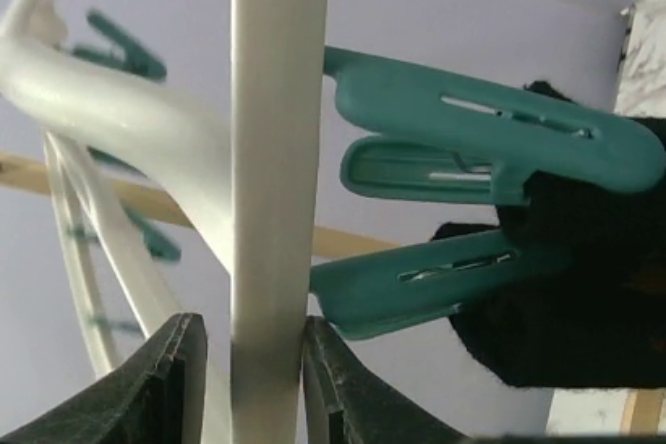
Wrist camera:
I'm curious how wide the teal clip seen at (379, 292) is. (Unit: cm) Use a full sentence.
Width-wise, the teal clip seen at (379, 292) comes in at 2.0 cm.

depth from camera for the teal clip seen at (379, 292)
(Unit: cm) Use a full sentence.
The picture puts the teal clip seen at (379, 292) at a depth of 15.9 cm.

